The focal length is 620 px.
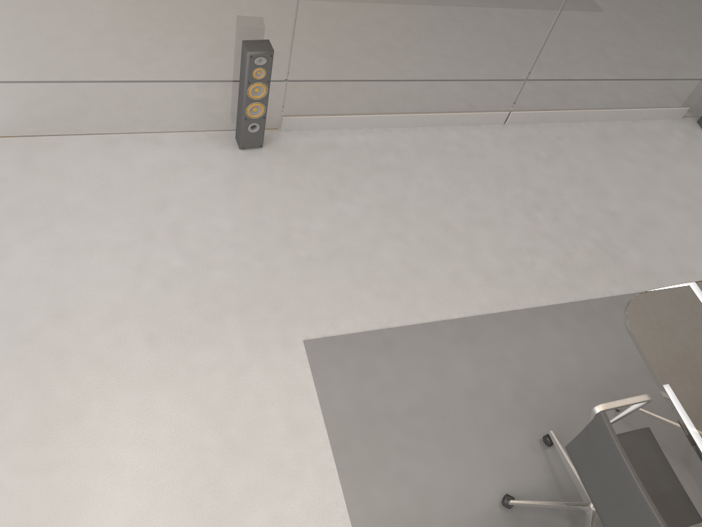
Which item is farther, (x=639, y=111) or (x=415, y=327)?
(x=639, y=111)

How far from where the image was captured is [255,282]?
328 cm

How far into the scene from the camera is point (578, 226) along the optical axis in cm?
407

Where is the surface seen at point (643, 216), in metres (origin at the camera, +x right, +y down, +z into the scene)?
(2.03, -0.33, 4.27)

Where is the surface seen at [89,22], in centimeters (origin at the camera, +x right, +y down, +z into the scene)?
(-133, -123, 313)

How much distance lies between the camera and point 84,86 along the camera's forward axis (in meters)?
3.42

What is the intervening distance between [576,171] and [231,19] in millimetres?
2599

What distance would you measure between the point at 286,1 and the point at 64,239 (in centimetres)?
173

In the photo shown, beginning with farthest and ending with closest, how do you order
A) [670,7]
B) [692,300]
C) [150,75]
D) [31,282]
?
[670,7] → [150,75] → [31,282] → [692,300]

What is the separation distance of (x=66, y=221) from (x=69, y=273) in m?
0.35

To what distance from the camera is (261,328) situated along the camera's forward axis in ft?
10.2

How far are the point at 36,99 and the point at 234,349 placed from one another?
1812mm

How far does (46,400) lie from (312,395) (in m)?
1.17

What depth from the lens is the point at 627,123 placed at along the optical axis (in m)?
4.93

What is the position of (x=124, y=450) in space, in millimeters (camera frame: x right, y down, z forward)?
(-965, 798, 2618)

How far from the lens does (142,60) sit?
3384 mm

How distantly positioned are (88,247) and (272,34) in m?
1.55

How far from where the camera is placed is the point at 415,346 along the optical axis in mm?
3233

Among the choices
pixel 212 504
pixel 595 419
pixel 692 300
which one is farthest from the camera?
pixel 692 300

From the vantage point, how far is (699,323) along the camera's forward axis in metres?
2.75

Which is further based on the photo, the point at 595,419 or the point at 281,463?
the point at 281,463

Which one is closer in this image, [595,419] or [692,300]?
[595,419]

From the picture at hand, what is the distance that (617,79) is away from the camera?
4550 millimetres
